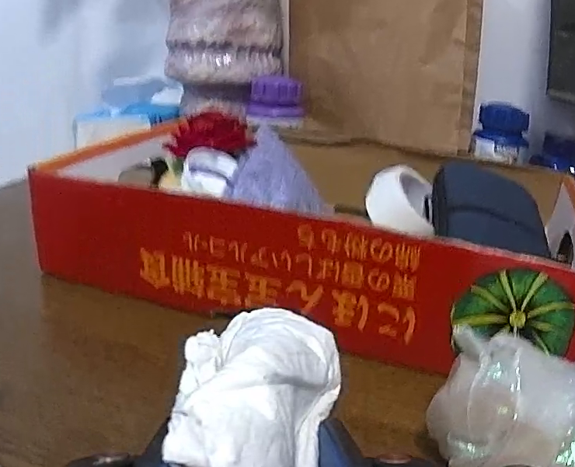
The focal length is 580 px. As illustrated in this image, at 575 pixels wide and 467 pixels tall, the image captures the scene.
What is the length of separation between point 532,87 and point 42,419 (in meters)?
0.570

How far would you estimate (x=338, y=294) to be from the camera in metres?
0.274

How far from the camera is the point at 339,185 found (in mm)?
495

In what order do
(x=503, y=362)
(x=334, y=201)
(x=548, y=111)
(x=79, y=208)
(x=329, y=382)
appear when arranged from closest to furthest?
(x=329, y=382), (x=503, y=362), (x=79, y=208), (x=334, y=201), (x=548, y=111)

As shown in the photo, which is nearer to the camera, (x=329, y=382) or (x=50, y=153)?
(x=329, y=382)

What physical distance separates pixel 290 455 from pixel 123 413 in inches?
5.40

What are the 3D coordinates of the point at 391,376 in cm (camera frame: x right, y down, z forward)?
(5.0, 6.7, 26.7)

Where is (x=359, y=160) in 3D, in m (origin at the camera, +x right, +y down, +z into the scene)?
(0.060, -0.062, 0.481)

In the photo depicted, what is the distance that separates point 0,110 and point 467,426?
3.208ft

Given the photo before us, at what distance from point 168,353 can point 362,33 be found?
419 mm

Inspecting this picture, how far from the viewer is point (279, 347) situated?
0.128m

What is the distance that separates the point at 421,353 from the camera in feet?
0.880

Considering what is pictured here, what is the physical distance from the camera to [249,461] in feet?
0.353

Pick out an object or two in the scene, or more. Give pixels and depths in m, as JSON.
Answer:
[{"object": "cup", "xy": [520, 409], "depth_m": 0.168}, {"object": "wad", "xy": [263, 420], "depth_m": 0.113}]

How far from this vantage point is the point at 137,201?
0.981 ft

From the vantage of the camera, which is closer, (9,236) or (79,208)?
(79,208)

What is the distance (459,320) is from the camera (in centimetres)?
25.5

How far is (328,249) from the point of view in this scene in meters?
0.268
